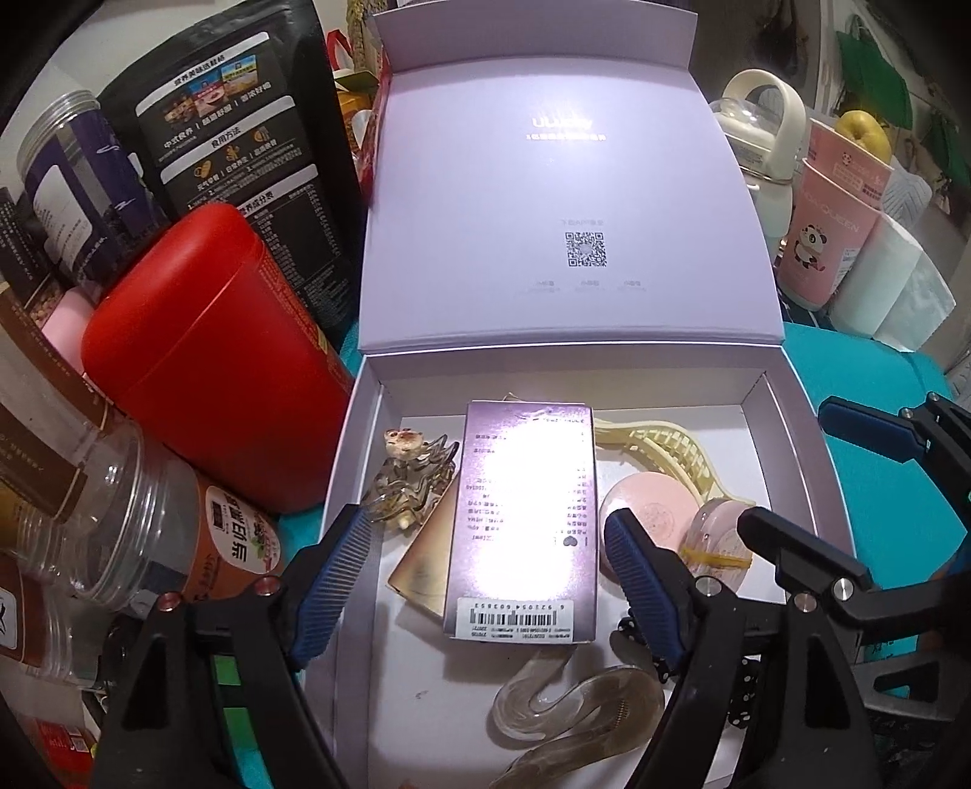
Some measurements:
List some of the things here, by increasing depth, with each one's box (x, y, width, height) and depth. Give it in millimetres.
- red plastic container: [82, 204, 270, 308]; 105 mm
- purple cosmetic box: [444, 401, 154, 244]; 113 mm
- pink round case: [598, 472, 101, 92]; 147 mm
- white cardboard gift box: [305, 0, 548, 789]; 162 mm

